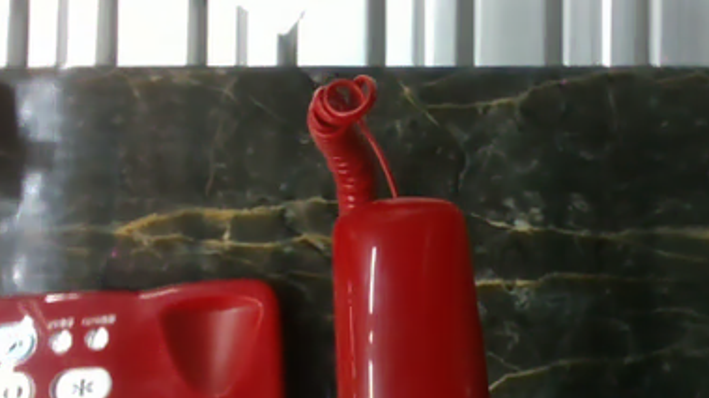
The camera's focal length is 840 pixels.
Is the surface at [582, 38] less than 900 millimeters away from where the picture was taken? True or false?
true
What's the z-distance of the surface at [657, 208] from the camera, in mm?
Estimated at 359 millimeters.
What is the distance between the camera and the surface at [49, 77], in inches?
Depth: 15.3 inches.
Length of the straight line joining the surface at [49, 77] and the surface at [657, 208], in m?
Just about 0.273 meters.
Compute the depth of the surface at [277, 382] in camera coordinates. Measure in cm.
It's 34.4 centimeters away.
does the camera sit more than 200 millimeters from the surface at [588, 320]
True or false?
true
